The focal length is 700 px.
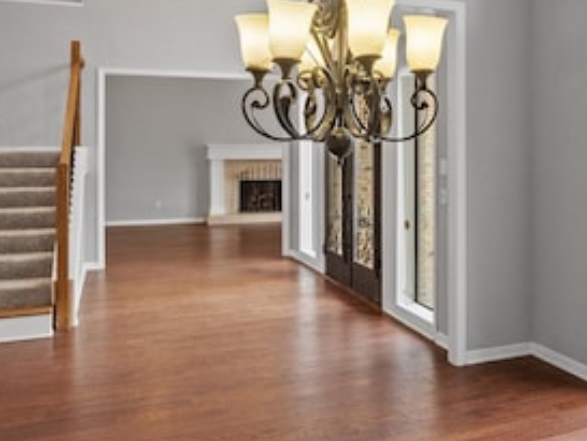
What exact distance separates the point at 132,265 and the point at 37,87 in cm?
273

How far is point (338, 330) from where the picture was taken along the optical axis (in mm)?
5720

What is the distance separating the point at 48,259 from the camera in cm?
650

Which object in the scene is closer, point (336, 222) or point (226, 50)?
point (336, 222)

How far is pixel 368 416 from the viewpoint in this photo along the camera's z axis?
387 cm

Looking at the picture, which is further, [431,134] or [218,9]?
[218,9]

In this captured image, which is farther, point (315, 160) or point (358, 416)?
point (315, 160)

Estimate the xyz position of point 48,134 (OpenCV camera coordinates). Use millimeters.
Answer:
(-3090, -1161, 9863)

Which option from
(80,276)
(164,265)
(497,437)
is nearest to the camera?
(497,437)

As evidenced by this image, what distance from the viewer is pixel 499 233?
15.0ft

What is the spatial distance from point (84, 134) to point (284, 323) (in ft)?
14.9

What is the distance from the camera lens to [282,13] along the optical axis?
216 centimetres

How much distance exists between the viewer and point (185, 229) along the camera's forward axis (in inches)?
505

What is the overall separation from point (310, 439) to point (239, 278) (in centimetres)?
452

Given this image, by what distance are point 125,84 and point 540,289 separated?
33.8ft

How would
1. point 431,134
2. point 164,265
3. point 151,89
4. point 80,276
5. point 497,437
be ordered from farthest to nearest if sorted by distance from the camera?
point 151,89
point 164,265
point 80,276
point 431,134
point 497,437

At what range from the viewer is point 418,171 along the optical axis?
5818mm

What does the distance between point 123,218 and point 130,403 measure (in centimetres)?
944

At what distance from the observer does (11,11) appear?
31.7 ft

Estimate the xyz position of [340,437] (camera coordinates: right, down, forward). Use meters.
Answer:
(0.26, 1.07, 3.61)

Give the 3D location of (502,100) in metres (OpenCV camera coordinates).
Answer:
(1.40, -0.81, 4.48)

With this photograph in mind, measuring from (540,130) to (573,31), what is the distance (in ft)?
2.34

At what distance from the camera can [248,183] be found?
13.8 m
